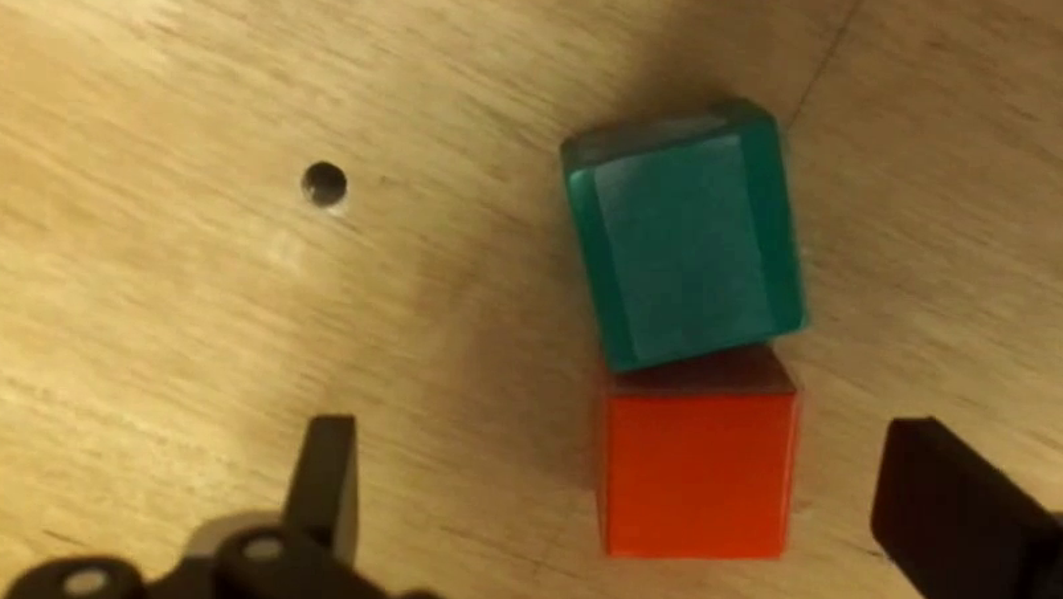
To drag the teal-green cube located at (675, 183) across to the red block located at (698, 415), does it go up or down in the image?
down
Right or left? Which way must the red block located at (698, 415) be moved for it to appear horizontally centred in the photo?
left
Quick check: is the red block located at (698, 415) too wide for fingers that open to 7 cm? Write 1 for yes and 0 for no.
0
